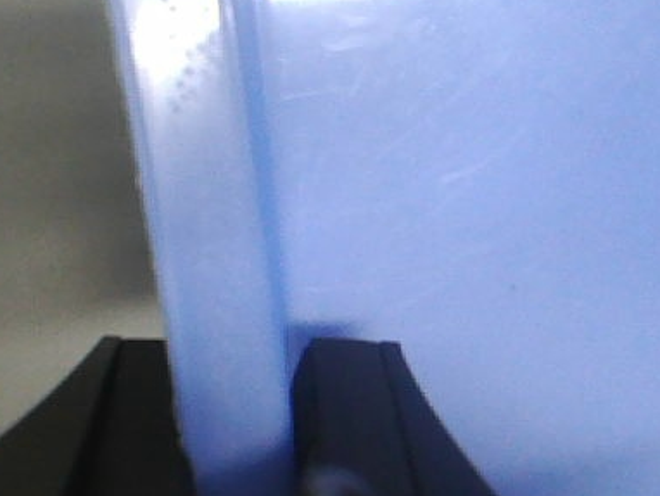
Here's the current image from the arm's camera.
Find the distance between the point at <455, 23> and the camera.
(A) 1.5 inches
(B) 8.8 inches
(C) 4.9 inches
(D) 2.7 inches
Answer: C
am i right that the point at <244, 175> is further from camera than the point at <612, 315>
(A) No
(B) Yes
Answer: A
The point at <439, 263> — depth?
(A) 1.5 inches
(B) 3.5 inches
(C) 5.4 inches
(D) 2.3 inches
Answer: C
